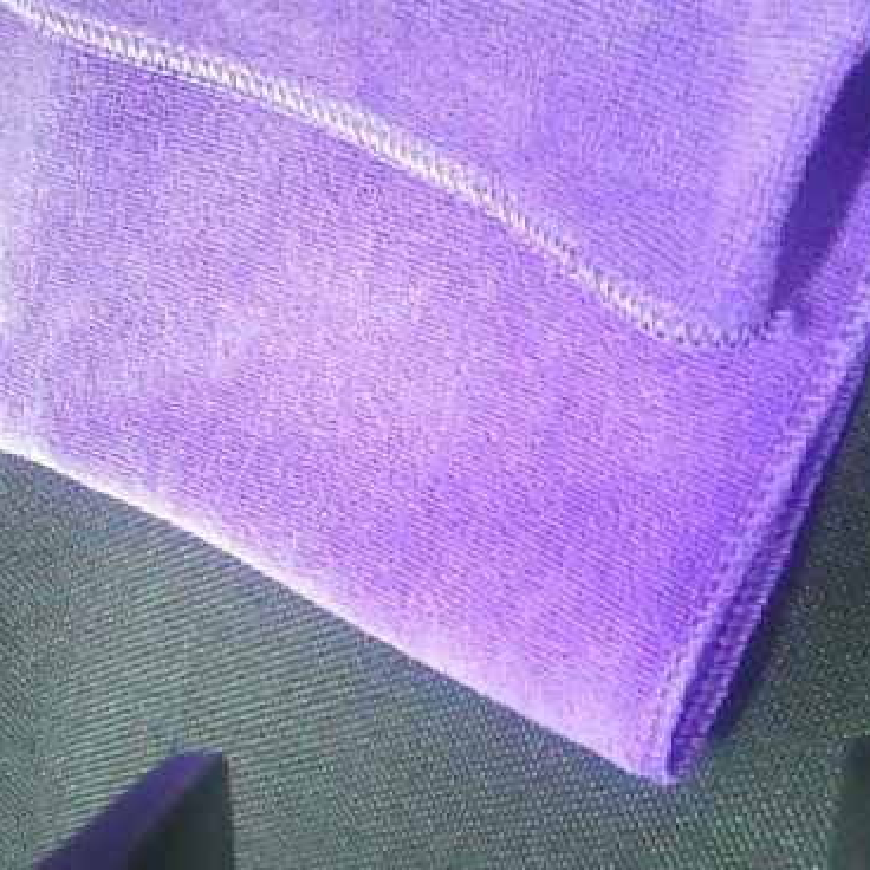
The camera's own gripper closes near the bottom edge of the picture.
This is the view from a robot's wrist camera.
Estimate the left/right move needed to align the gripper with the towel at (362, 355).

Left 2.8 centimetres.

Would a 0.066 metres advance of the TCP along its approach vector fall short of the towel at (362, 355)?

Yes.

